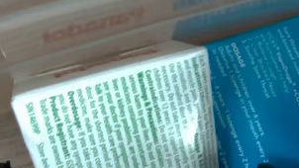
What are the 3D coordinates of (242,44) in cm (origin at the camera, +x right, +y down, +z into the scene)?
(3.4, -1.4, 11.7)

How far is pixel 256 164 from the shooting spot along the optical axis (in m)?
0.11

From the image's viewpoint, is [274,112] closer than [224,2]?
Yes

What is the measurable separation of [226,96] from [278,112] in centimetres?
1.9

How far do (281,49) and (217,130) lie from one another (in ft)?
0.12

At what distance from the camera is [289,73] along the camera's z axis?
115mm

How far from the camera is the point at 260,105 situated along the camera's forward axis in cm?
11.3

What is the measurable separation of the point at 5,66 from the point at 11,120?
24 mm

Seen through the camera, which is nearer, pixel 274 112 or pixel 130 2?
pixel 274 112

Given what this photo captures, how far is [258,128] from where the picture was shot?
112 mm

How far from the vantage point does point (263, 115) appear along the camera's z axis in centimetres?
11.3

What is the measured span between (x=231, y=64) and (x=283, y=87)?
0.064 feet

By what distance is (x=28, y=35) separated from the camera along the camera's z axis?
144mm

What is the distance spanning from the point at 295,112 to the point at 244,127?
19mm

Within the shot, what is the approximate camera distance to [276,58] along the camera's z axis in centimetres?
11.6

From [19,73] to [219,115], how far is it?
89 millimetres

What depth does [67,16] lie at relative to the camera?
5.77 inches

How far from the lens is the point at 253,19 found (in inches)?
6.12

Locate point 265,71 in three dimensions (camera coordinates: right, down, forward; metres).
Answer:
(0.041, -0.005, 0.115)

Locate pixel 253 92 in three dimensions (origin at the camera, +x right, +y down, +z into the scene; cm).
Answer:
(3.6, 0.3, 11.4)
